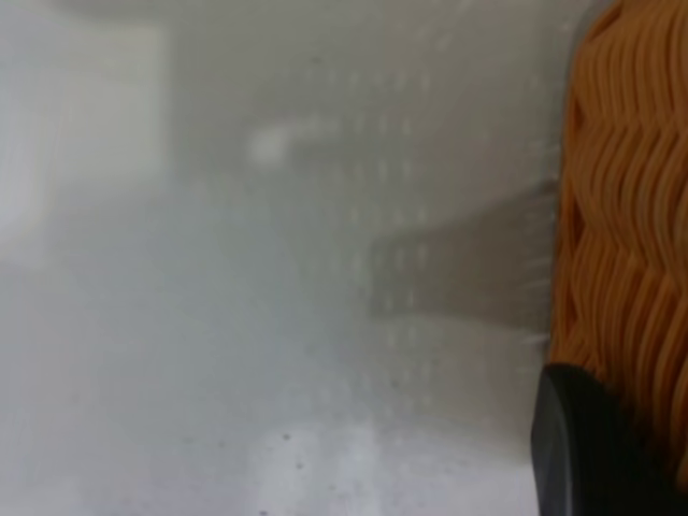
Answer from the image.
Operator: How far apart are the spot at [475, 407] and the spot at [230, 269] in real space, point to point? (in millimeters) Reply in plain English.
Robot: Estimated: 82 millimeters.
Operator: Can you measure the spot at [256, 217] to the spot at [281, 105]? (in millimeters) Reply in plain English.
Robot: My estimate is 27 millimeters.
Operator: Please tell me the depth of the spot at [475, 407] as seen from the camera. (in millimeters) Reply in plain English.
Robot: Somewhere near 190 millimeters.
Operator: Which is at less depth: the spot at [230, 269] or the spot at [377, 484]? Reply in plain English.
Robot: The spot at [230, 269] sits closer.
Operator: What's the z-distance of the spot at [256, 217] from the camera? (in millimeters) Reply in plain English.
Robot: Roughly 158 millimeters from the viewpoint.
Operator: Depth estimate for the spot at [281, 105], please. (in millimeters) Reply in plain English.
Robot: That's 150 millimeters.
Operator: please estimate depth for the spot at [167, 177]
(in millimeters) Reply in plain English.
Robot: The spot at [167, 177] sits about 151 millimeters away.
